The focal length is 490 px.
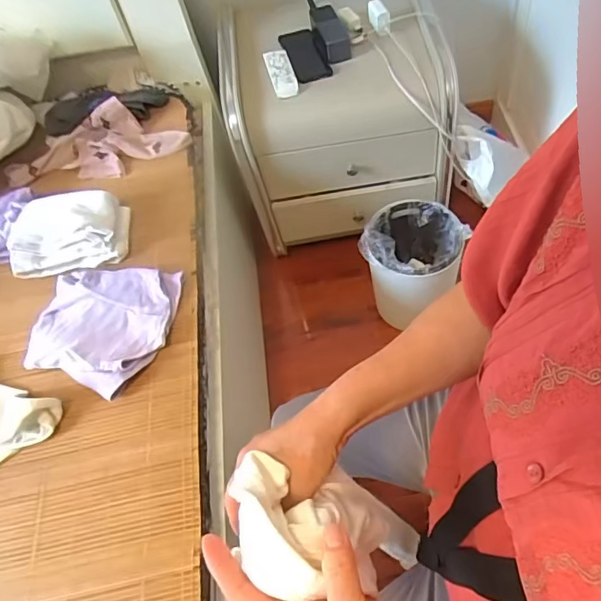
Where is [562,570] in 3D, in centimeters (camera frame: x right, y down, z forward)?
(14.2, 14.7, 23.9)

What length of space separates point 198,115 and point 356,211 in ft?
1.396

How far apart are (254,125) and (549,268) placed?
89.6cm

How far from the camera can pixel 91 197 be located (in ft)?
3.156

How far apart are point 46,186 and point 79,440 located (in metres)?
0.581

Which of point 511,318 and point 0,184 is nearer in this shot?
point 511,318

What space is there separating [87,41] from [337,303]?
858 millimetres

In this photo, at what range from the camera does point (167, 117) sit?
115.6 centimetres

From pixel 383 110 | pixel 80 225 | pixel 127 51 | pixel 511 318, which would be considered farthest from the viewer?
pixel 127 51

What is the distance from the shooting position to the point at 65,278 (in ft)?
3.020

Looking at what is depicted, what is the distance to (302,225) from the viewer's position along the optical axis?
128.8 cm

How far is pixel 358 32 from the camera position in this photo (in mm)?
1180

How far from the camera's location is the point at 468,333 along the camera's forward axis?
411 millimetres

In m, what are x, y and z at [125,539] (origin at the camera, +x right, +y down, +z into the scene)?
(-0.223, 0.315, 0.672)

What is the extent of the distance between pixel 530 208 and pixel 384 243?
76.6cm

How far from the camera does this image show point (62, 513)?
0.713 meters

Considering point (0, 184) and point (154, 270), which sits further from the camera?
point (0, 184)

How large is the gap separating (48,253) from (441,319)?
75.7cm

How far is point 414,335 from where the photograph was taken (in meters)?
0.419

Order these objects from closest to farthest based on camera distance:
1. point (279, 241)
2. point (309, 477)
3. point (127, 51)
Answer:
point (309, 477) < point (127, 51) < point (279, 241)

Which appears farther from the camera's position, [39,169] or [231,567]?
[39,169]

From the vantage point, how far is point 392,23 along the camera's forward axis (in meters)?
1.128

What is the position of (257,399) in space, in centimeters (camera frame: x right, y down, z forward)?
(-8.9, 22.8, 114.3)
